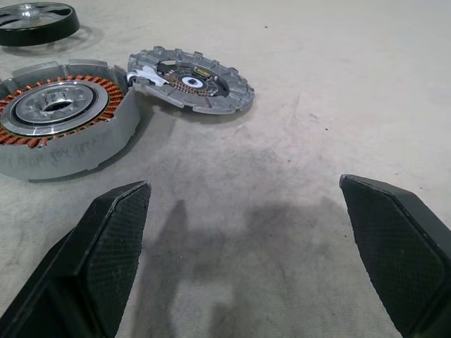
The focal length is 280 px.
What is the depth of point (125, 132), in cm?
15.7
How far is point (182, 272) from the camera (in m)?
0.116
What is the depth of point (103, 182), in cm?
14.7
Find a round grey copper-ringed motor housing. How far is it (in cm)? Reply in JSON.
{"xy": [199, 84], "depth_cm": 19.8}
